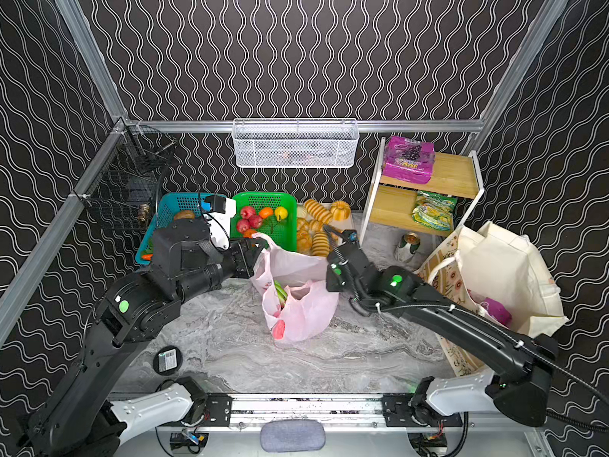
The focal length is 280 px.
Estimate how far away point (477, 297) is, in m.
0.854
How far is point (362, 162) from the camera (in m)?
1.088
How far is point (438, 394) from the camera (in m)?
0.617
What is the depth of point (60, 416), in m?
0.360
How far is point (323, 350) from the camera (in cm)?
86.4
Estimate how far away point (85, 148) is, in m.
0.777
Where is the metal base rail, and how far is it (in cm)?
(391, 412), 75.1 cm
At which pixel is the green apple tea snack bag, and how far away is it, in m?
(434, 210), 0.974 m
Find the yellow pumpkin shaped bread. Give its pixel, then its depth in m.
(340, 210), 1.179 m
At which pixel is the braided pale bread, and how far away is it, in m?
(303, 225), 1.131 m
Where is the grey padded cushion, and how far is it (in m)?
(275, 433), 0.703 m
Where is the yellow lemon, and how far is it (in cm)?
(280, 213), 115.9 cm
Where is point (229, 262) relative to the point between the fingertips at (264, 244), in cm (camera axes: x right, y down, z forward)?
-5.2, 2.9, -9.8
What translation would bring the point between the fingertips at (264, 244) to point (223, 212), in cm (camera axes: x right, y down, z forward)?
-6.4, -5.6, -8.4
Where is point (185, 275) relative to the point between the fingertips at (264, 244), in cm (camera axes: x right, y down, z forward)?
-10.0, 4.2, -17.0
